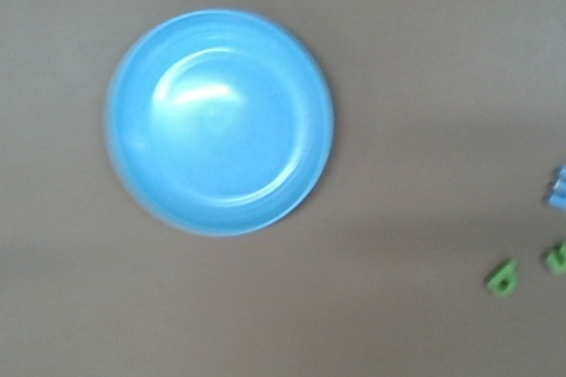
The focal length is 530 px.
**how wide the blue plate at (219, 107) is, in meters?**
around 0.204 m

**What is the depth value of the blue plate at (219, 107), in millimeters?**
around 480 mm

